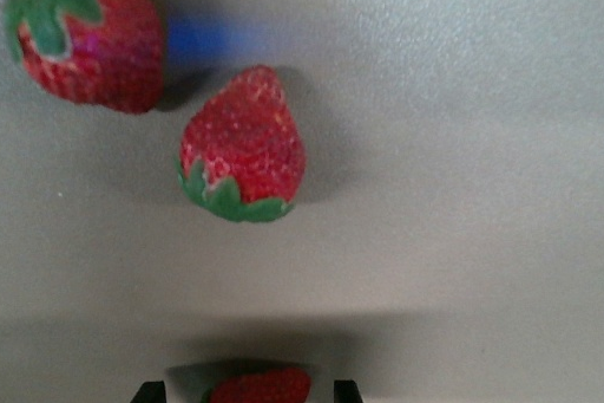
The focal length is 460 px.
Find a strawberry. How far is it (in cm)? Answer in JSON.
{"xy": [81, 23], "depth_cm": 8.6}
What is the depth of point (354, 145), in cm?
12.5
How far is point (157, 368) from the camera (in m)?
0.16
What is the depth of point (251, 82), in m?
0.11
